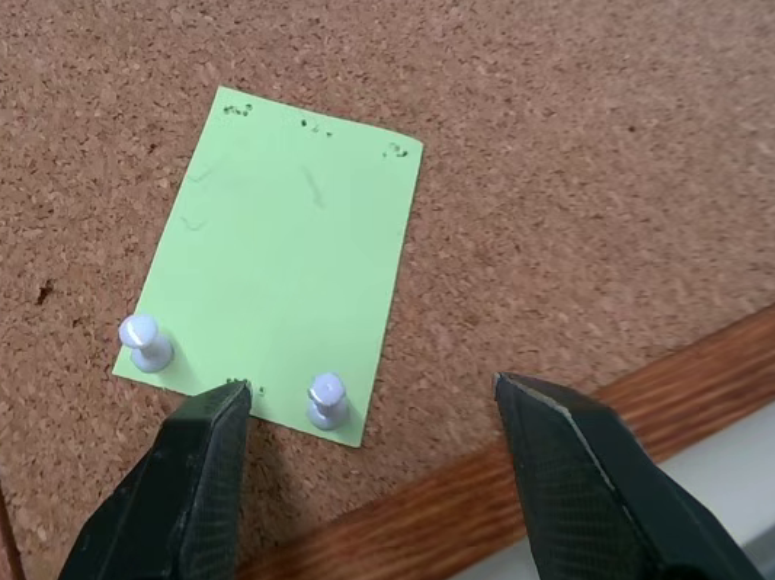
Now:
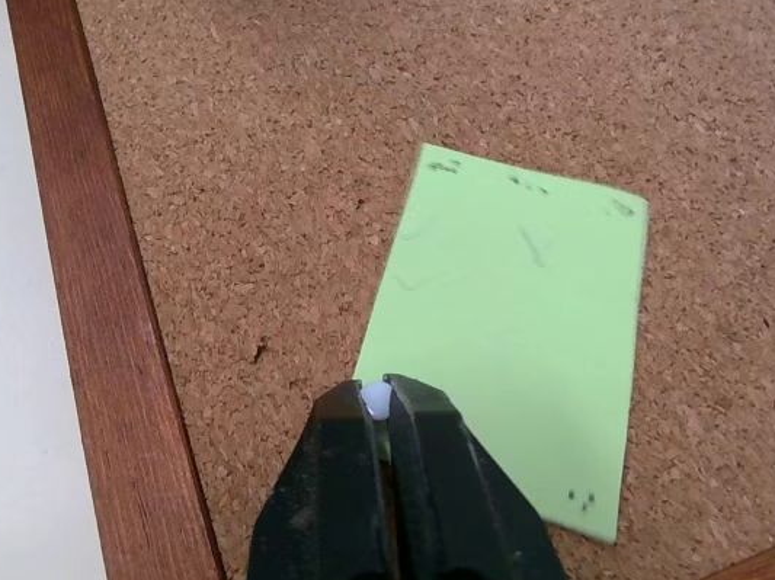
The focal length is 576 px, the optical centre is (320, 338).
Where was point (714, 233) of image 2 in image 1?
[483, 168]
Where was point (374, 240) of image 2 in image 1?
[163, 183]
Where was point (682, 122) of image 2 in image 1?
[466, 65]
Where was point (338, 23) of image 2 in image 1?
out of view
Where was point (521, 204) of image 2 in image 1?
[306, 144]
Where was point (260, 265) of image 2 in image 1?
[50, 211]
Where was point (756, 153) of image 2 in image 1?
[529, 94]
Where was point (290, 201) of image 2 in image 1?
[82, 147]
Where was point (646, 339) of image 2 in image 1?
[410, 266]
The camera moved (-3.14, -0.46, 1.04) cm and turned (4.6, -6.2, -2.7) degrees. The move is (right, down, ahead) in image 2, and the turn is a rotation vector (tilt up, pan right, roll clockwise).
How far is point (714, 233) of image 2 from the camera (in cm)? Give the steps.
In image 1: (483, 168)
Lens distortion: small
With the camera's turn undone = (483, 168) rotated by (-4.6, 6.2, 2.7) degrees = (556, 221)
Parallax in x = 556 - 714 = -158 px
Pixels from centre = 556 - 320 = 236 px
Depth = (focal length * move right - pixels from centre * move ahead) / parallax = (576 * (-3.14) - 236 * 1.04) / (-158) = (-1808.64 - 245.44) / (-158) = -2054.08 / (-158) = 13.0 cm
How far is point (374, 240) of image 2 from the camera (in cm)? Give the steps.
In image 1: (163, 183)
Lens distortion: small
With the camera's turn undone = (163, 183) rotated by (-4.6, 6.2, 2.7) degrees = (237, 229)
Parallax in x = 237 - 374 = -137 px
Pixels from centre = 237 - 320 = -83 px
Depth = (focal length * move right - pixels from centre * move ahead) / parallax = (576 * (-3.14) - (-83) * 1.04) / (-137) = (-1808.64 - (-86.32)) / (-137) = -1722.32 / (-137) = 12.6 cm
